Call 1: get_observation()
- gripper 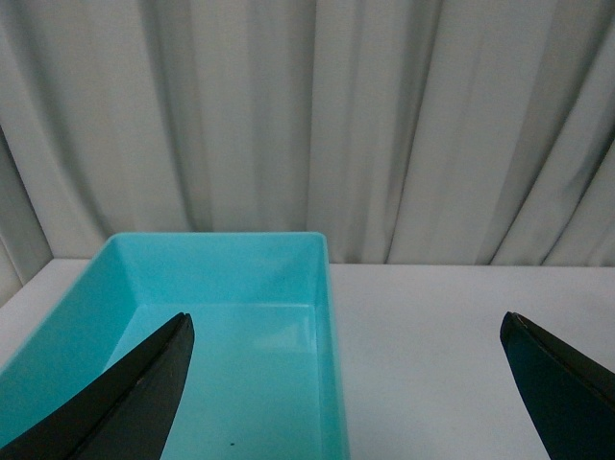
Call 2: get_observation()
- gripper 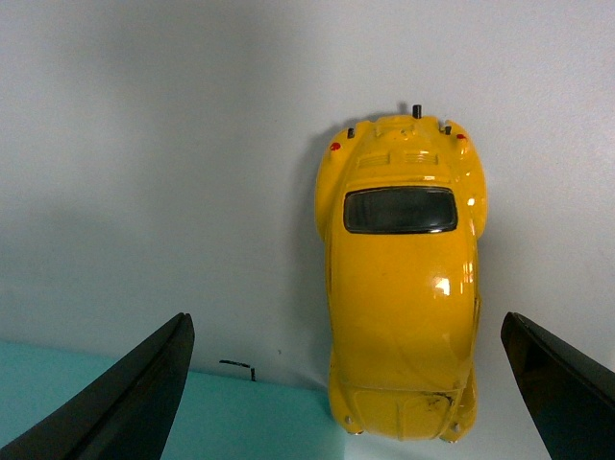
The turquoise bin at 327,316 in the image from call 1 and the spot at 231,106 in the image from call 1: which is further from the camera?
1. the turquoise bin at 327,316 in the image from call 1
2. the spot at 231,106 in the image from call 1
2
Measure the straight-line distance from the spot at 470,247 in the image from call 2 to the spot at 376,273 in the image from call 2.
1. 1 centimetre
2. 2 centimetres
2
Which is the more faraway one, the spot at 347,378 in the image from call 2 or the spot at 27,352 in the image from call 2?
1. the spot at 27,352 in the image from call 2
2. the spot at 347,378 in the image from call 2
1
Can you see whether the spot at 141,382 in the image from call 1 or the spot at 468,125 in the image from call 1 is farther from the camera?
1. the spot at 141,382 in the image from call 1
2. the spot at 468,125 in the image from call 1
2
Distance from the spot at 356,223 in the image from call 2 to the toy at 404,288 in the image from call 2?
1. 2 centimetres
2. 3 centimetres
1
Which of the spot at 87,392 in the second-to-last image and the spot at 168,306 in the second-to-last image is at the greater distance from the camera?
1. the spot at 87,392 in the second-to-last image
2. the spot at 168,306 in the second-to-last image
2
